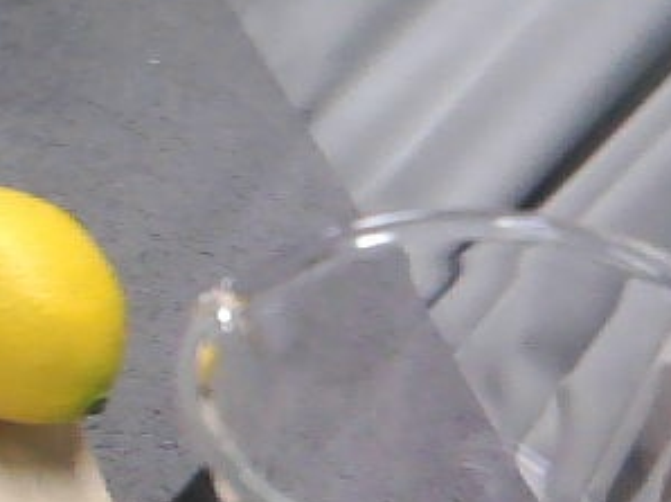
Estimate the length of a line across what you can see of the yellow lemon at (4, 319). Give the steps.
True span ≈ 7.4 cm
Edge pixels: (4, 187), (4, 417)
Span in pixels = 417 − 187 = 230 px
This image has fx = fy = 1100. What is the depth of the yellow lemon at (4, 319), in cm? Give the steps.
Distance from the camera = focal length × true span / span in pixels = 1100 × 7.4 / 230 = 35.4 cm
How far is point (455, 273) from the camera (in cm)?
10.6
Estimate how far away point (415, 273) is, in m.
0.105
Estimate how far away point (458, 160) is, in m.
0.735
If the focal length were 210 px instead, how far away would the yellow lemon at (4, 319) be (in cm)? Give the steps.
Distance from the camera = focal length × true span / span in pixels = 210 × 7.4 / 230 = 6.8 cm
